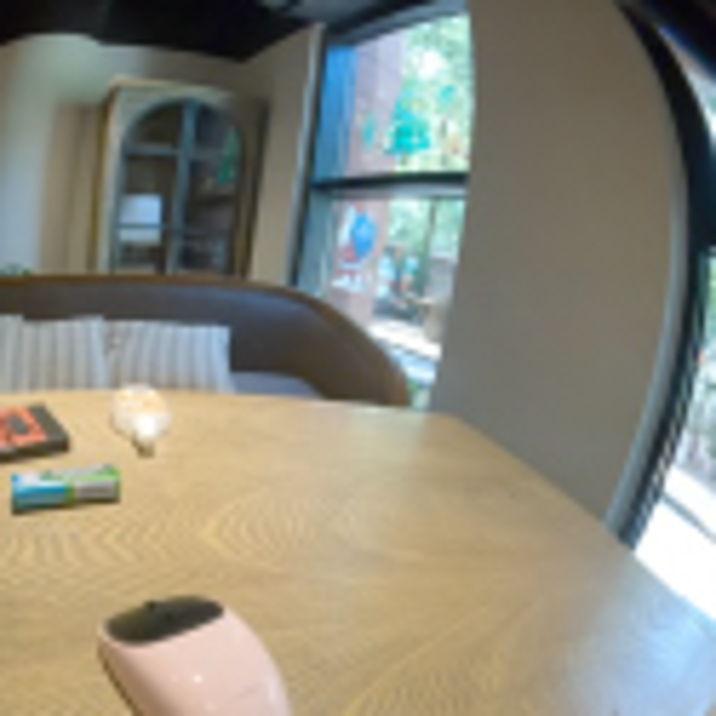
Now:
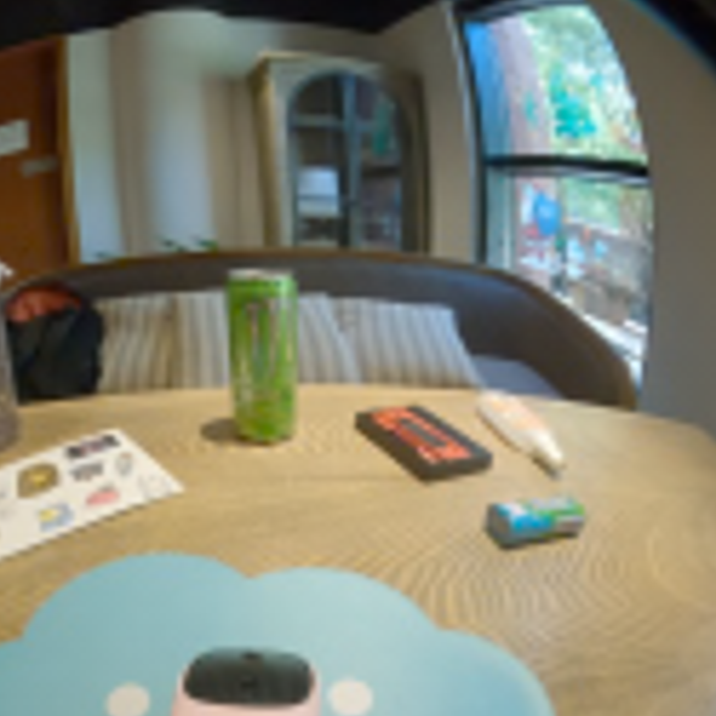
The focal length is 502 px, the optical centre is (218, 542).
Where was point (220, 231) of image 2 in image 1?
[43, 257]
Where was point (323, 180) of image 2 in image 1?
[147, 207]
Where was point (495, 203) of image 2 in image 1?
[315, 226]
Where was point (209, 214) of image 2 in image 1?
[36, 240]
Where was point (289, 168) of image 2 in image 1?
[114, 196]
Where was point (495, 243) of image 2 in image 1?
[310, 266]
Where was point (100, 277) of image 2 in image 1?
out of view
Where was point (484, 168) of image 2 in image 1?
[308, 192]
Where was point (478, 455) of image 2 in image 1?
[55, 439]
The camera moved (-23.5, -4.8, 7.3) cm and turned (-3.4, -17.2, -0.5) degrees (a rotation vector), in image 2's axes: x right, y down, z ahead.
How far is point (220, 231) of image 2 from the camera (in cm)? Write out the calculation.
Same point in image 1: (43, 257)
Lens distortion: too large to triangulate
Depth ≈ 235.1 cm
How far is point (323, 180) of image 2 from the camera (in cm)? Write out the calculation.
Same point in image 1: (147, 207)
Lens distortion: too large to triangulate
Depth ≈ 193.1 cm
